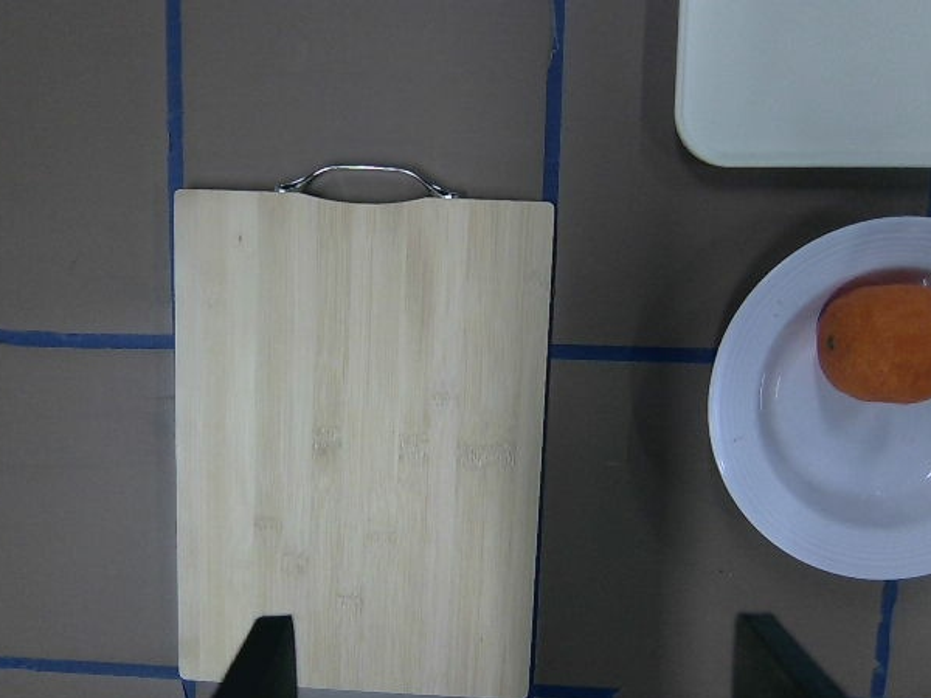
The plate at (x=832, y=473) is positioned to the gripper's right.
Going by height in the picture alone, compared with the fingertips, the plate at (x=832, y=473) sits higher.
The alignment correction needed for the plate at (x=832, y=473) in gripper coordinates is 23 centimeters to the right and 4 centimeters down.
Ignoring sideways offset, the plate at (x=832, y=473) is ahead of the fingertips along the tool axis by 30 centimeters.
